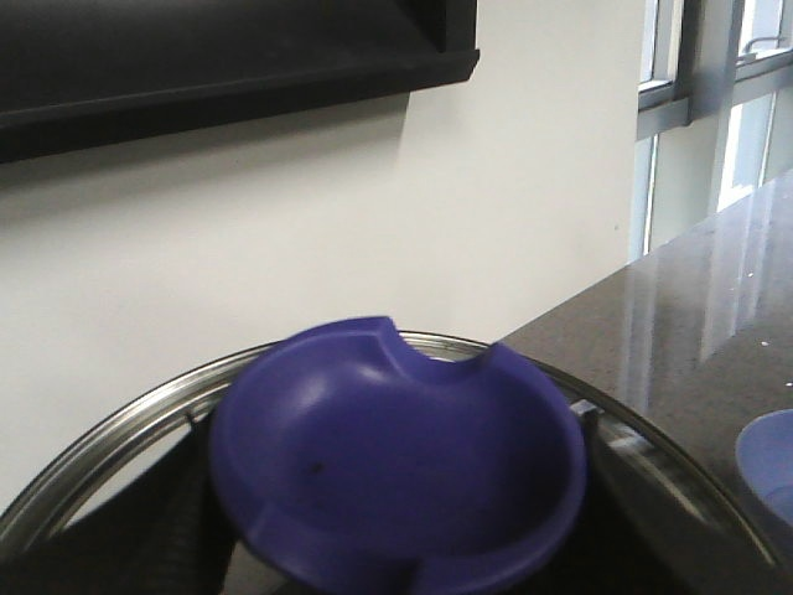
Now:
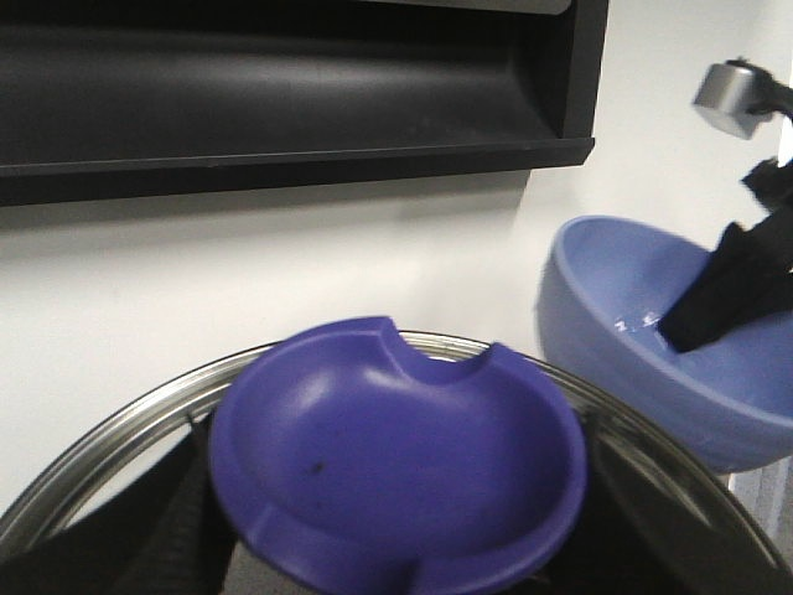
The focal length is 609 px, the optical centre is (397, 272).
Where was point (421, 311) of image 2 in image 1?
[310, 267]
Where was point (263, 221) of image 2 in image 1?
[95, 187]
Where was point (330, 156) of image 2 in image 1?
[172, 97]
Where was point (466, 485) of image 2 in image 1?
moved
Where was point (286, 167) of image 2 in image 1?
[115, 117]
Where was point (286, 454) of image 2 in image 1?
moved
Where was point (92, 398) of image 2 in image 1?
out of view
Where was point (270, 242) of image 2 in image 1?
[111, 213]
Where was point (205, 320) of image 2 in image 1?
[39, 323]
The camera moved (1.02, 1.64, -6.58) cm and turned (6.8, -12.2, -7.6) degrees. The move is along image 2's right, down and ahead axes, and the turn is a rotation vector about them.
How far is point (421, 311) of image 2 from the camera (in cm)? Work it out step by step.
Match in image 1: (310, 267)
Lens distortion: small
With the camera's turn undone = (310, 267) rotated by (-6.8, 12.2, 7.6) degrees = (437, 337)
Shift in y = 337 − 311 = 26 px
Pixels from centre = 337 − 272 = 65 px
Depth = (focal length × move down − pixels from centre × move ahead) ÷ shift = (609 × 1.64 − 65 × (-6.58)) ÷ 26 = (998.76 − (-427.7)) ÷ 26 = 1426.46 ÷ 26 = 54.9 cm
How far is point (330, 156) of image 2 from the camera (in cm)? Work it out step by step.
Match in image 1: (172, 97)
Lens distortion: small
With the camera's turn undone = (172, 97) rotated by (-6.8, 12.2, 7.6) degrees = (333, 162)
Shift in y = 162 − 156 = 6 px, too small to triangulate
Depth ≈ 40.6 cm
